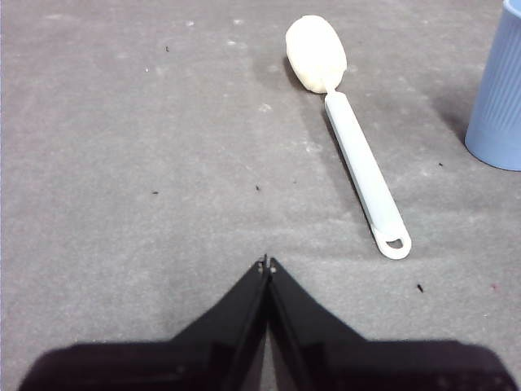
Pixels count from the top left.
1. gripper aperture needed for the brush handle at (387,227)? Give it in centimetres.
around 2.0 centimetres
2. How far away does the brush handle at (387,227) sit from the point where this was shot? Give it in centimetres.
around 23.0 centimetres
